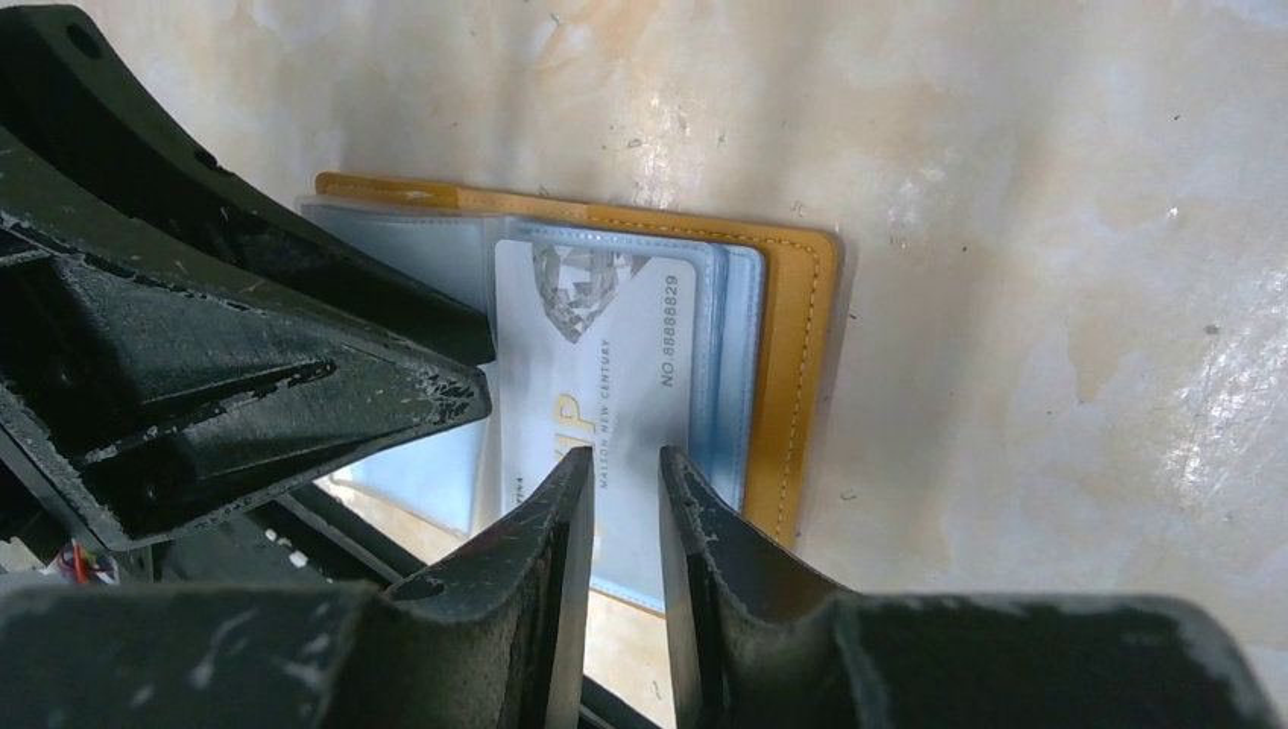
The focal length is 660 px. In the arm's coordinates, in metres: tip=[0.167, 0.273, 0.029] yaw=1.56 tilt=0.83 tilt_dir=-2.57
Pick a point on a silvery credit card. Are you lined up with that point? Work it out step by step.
Silvery credit card: at (593, 304)
Where the gripper would land if lowered straight down: (642, 450)
Offset right in the picture ≈ -0.011 m
Offset up in the picture ≈ 0.034 m
Picture right, in the arm's axes = (cos(yaw), sin(yaw)) = (cos(1.56), sin(1.56)) = (0.011, 1.000)
Picture up, in the arm's axes = (-sin(yaw), cos(yaw)) = (-1.000, 0.011)
Move = offset right · picture right + offset up · picture up = -0.011 · (0.011, 1.000) + 0.034 · (-1.000, 0.011) = (-0.034, -0.011) m
New position = tip + move = (0.167, 0.273) + (-0.034, -0.011) = (0.133, 0.262) m
Length of the move = √((-0.034)² + (-0.011)²) = 0.036 m
Lined up (within 0.02 m)? 0.036 ≥ 0.02, so no
